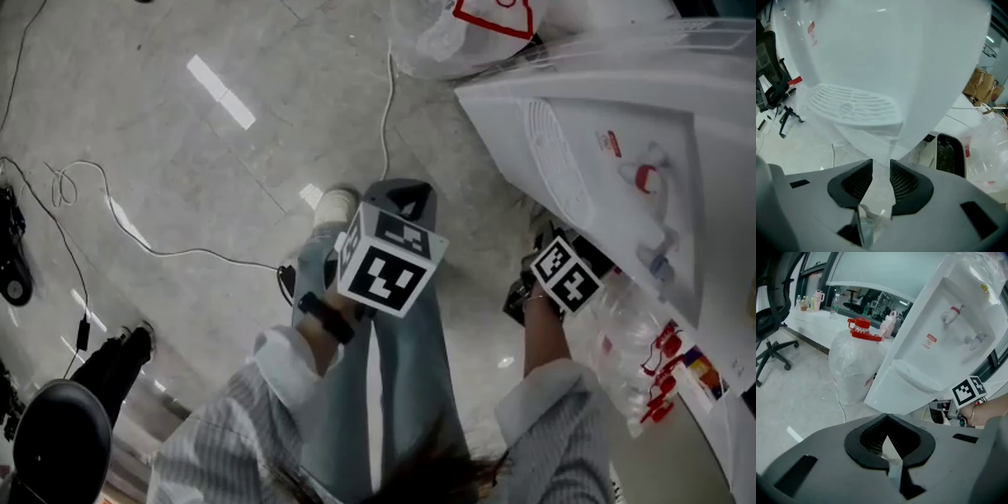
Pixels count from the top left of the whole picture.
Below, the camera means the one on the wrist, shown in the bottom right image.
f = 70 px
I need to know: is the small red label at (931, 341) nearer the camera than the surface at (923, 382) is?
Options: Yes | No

Yes

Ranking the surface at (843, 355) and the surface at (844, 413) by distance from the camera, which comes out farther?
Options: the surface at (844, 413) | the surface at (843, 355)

the surface at (844, 413)

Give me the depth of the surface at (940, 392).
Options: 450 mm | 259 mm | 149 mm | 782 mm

259 mm

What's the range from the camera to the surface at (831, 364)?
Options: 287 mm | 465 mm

287 mm

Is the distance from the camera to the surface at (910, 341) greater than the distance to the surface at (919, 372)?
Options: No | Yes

No

